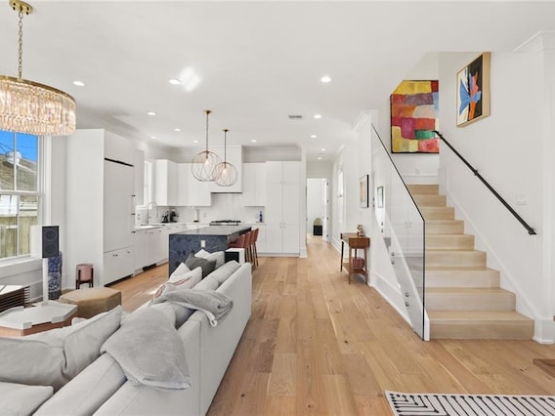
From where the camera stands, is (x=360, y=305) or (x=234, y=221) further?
(x=234, y=221)

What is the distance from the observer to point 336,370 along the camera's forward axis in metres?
2.50

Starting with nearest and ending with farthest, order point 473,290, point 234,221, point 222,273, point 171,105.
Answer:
point 222,273
point 473,290
point 171,105
point 234,221

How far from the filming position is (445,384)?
90.2 inches

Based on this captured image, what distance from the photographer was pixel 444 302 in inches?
136

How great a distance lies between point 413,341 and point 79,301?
3.32 metres

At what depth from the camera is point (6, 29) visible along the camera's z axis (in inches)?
118

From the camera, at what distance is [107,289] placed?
3.49m

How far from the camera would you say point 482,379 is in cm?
235

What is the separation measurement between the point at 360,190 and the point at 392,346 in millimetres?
3597

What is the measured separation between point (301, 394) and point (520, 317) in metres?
2.55

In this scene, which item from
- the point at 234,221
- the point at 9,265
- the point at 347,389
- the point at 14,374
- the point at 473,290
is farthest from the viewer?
the point at 234,221

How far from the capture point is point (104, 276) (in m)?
5.13

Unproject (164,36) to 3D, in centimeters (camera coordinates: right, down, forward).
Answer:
(-109, -166, 303)

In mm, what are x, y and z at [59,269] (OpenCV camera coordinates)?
(-3209, 899, 4662)

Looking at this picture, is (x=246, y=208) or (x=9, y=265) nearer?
(x=9, y=265)

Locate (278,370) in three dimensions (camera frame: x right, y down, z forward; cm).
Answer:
(1, 132, 250)

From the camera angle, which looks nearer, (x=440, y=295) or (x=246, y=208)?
(x=440, y=295)

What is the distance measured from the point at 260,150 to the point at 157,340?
25.7 ft

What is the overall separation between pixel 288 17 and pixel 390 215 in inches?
110

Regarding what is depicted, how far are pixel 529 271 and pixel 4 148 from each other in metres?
6.58

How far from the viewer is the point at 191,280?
8.52 ft

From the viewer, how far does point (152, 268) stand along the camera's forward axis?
22.6 ft
